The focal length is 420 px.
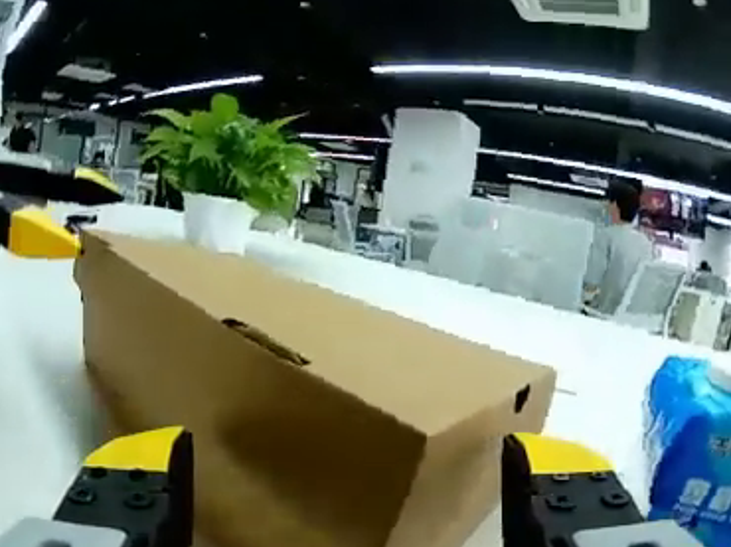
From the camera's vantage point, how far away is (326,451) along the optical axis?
105 mm

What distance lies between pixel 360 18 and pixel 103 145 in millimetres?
3826

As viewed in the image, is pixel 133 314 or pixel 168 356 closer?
pixel 168 356

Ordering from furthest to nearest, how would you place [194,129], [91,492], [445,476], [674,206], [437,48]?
[437,48] > [674,206] > [194,129] > [445,476] > [91,492]

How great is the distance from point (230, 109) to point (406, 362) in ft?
2.434

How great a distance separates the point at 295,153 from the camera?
81.4 centimetres

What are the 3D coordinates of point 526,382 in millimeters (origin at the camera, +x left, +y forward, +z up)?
(-64, 153, -43)

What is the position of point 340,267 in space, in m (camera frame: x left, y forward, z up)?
(0.059, 1.004, 0.014)

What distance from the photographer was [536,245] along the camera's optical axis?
1.103 m

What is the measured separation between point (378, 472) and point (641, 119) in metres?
5.542

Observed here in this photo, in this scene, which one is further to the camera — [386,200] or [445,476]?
[386,200]

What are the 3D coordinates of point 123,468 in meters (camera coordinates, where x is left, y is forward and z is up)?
(0.054, 0.076, -0.046)

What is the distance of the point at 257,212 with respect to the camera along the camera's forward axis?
784 millimetres

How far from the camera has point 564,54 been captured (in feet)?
10.259

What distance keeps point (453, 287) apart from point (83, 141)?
566.6cm

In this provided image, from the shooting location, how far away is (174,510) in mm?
72

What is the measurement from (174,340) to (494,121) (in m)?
5.815

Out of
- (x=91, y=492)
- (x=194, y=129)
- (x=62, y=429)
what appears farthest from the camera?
(x=194, y=129)

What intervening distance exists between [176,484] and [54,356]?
291 millimetres

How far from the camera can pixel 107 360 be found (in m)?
0.222

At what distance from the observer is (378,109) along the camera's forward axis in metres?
5.061

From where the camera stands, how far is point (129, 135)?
4749 millimetres

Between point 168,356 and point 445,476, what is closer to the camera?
point 445,476
